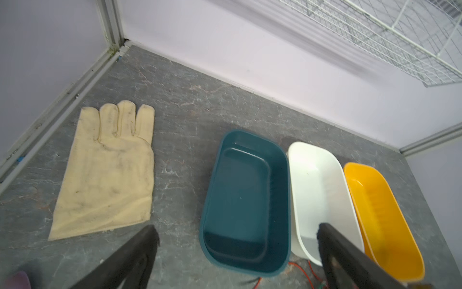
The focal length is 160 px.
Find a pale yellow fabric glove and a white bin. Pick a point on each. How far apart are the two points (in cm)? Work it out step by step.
Pale yellow fabric glove: at (105, 198), depth ~ 27.5 cm
White bin: at (321, 203), depth ~ 42.6 cm
Difference across the image ~ 45.3 cm
Depth difference = 42.6 - 27.5 = 15.1 cm
Total distance = sqrt(difference across the image**2 + depth difference**2) = sqrt(45.3**2 + 15.1**2) = 47.8 cm
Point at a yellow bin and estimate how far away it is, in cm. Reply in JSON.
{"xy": [390, 246], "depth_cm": 42.2}
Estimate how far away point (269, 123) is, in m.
0.506
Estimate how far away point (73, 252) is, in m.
0.239
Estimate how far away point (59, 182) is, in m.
0.271
